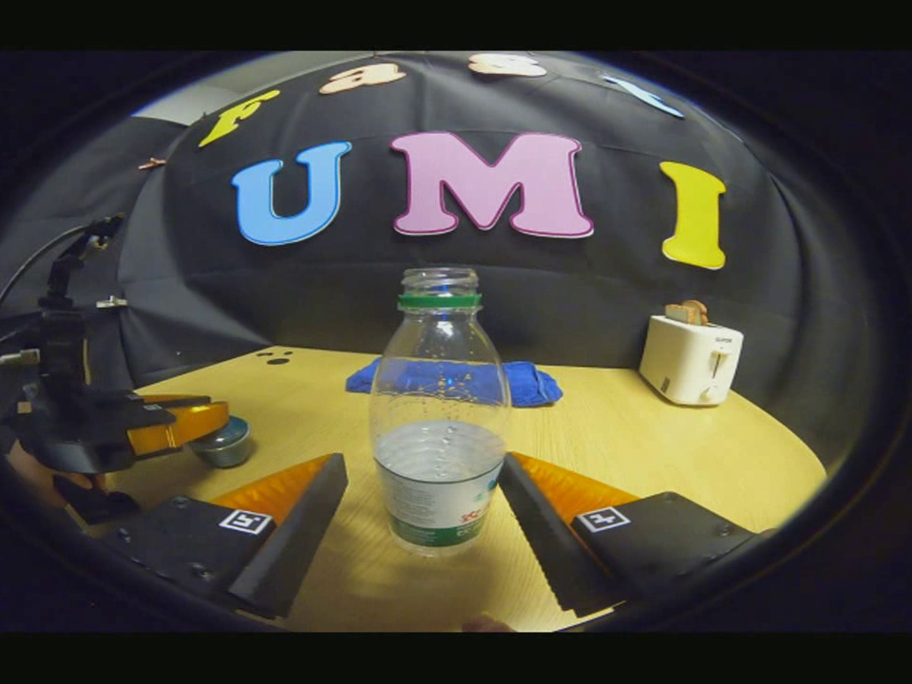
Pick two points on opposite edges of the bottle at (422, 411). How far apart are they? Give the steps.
Physical size ≈ 5.9 cm
Opposite edges: (370, 411), (508, 411)
Size in pixels = 508 - 370 = 138 px
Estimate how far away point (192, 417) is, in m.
0.20
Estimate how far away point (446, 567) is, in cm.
15.5
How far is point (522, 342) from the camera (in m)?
0.60
